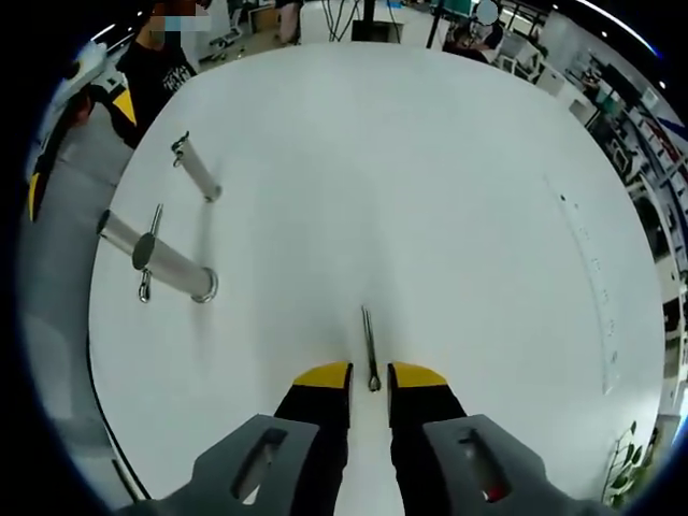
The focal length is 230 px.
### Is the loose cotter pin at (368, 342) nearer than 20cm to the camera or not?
yep

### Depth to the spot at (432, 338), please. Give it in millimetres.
Somewhere near 132mm.

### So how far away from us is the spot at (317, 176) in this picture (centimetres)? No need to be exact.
Looks like 17cm.

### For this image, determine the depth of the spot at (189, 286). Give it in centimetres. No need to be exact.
About 11cm from the camera.

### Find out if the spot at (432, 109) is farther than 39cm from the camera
nope

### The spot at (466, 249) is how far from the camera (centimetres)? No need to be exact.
Maybe 15cm.

